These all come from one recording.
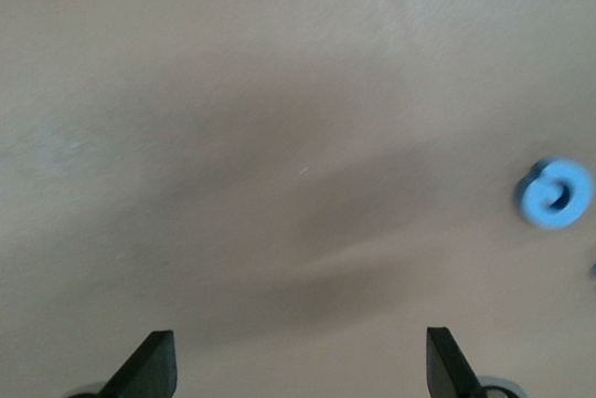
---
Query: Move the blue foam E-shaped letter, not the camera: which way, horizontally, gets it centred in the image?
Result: left
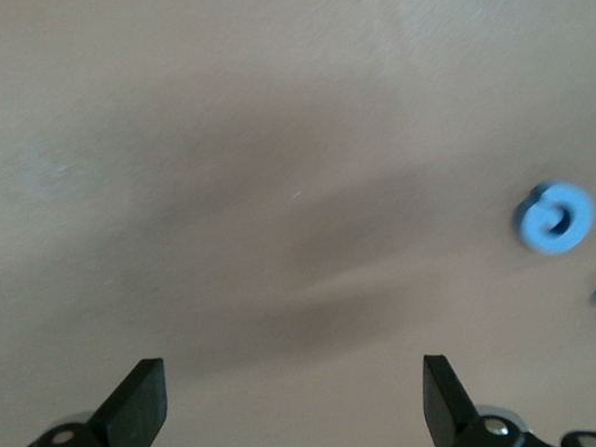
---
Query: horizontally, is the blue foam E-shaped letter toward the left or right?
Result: right
